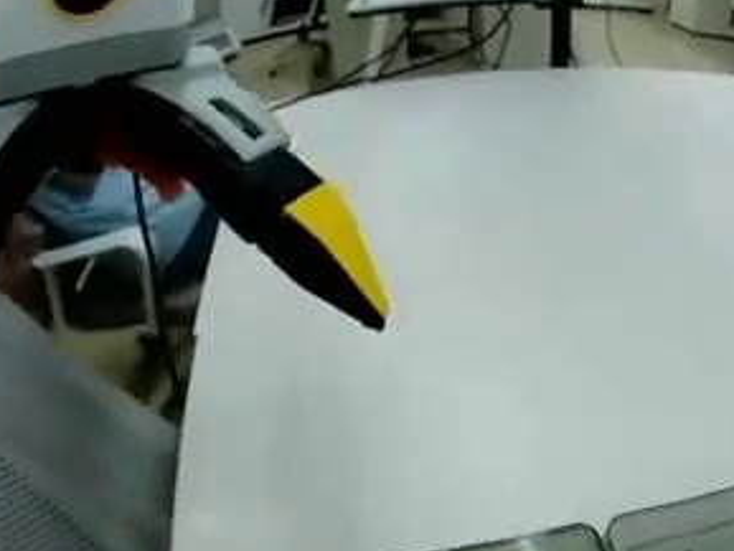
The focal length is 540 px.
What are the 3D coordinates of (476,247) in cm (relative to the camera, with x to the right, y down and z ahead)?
(7.8, -2.1, 38.2)

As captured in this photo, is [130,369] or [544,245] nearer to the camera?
[544,245]

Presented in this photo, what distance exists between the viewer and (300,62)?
3.46 meters

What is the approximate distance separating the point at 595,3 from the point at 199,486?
16.548 ft

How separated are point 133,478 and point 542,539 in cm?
21.7

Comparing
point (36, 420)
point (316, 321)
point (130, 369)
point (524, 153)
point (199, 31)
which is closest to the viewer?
point (36, 420)

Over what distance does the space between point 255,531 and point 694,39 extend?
4752mm

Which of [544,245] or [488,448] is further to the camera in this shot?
[544,245]

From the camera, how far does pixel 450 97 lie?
62.3 cm

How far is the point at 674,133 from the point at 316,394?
0.47m

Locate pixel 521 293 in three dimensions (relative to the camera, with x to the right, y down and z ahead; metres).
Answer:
(0.099, 0.010, 0.337)

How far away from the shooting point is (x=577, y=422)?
0.26 metres

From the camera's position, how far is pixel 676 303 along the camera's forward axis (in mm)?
309

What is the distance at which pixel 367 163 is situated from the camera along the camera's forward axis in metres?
0.51

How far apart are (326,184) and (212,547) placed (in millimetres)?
183

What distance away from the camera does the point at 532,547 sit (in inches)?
6.70

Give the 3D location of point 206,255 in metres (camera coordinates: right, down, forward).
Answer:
(-0.303, -0.047, 0.992)

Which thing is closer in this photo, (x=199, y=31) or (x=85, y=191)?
(x=85, y=191)

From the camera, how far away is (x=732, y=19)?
348.6 centimetres

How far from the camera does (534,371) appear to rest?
0.936 ft

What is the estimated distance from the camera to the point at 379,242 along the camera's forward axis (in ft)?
1.33

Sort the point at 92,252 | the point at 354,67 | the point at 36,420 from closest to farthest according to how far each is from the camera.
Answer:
the point at 36,420 < the point at 92,252 < the point at 354,67

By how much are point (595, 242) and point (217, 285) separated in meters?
0.28
